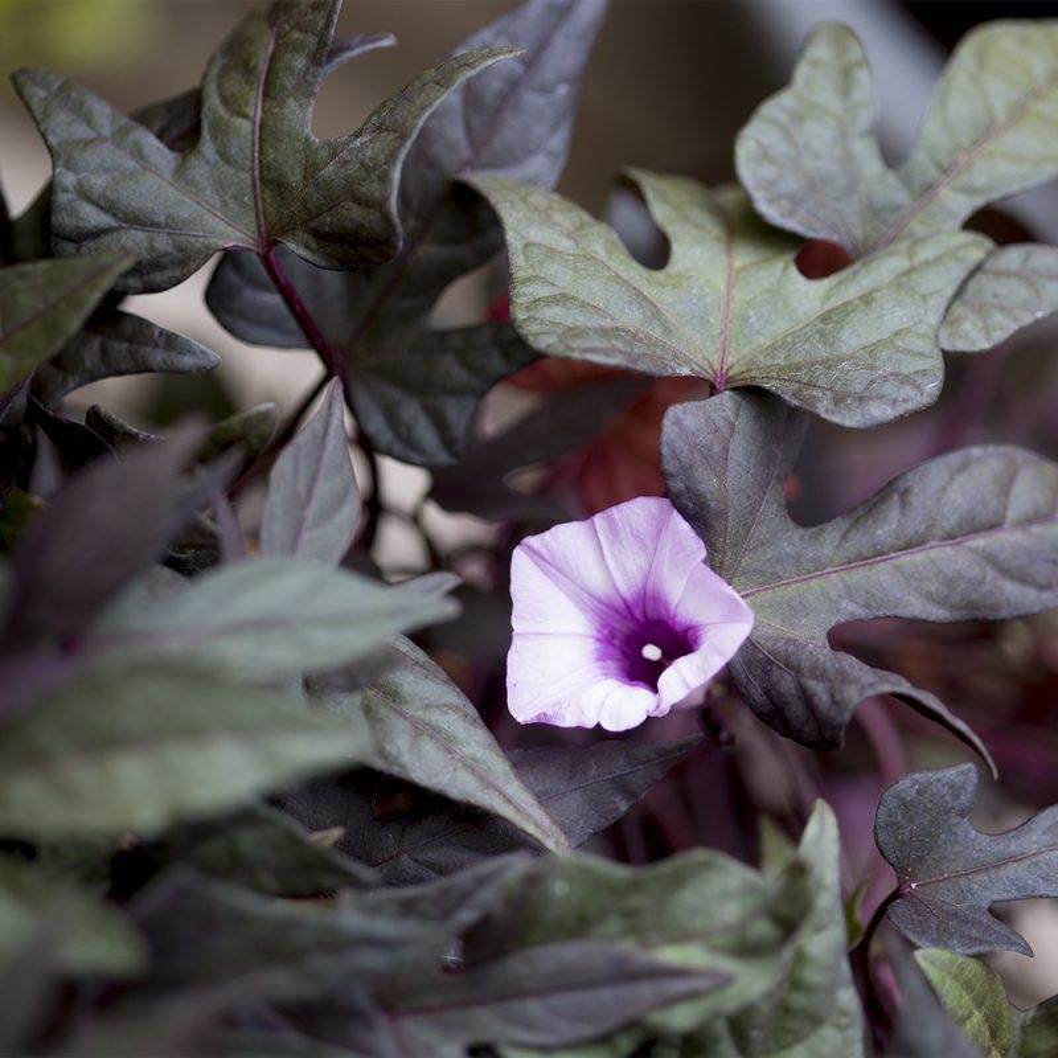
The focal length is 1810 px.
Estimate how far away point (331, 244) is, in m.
0.345
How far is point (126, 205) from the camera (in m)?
0.350
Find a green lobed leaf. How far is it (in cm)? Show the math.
Pixel: (730, 302)
Endpoints: (508, 254), (936, 345)
Apparent span = sqrt((936 - 508)^2 + (345 - 254)^2) = 438 px
Real span ≈ 8.5 cm
Distance = focal length * real span / apparent span = 1810 * 8.5 / 438 = 35.1 cm
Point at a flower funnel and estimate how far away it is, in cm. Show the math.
Pixel: (618, 620)
Endpoints: (509, 689), (702, 562)
Apparent span = sqrt((702 - 509)^2 + (689 - 562)^2) = 231 px
Real span ≈ 4.1 cm
Distance = focal length * real span / apparent span = 1810 * 4.1 / 231 = 32.1 cm
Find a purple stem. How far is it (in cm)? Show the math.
Pixel: (333, 370)
Endpoints: (273, 244), (373, 540)
Apparent span = sqrt((373 - 273)^2 + (540 - 244)^2) = 312 px
Real span ≈ 6.5 cm
Distance = focal length * real span / apparent span = 1810 * 6.5 / 312 = 37.7 cm
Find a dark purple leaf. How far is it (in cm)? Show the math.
Pixel: (479, 835)
Endpoints: (308, 827), (693, 743)
Apparent span = sqrt((693 - 308)^2 + (827 - 743)^2) = 394 px
Real span ≈ 7.0 cm
Distance = focal length * real span / apparent span = 1810 * 7.0 / 394 = 32.2 cm
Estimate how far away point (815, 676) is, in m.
0.314
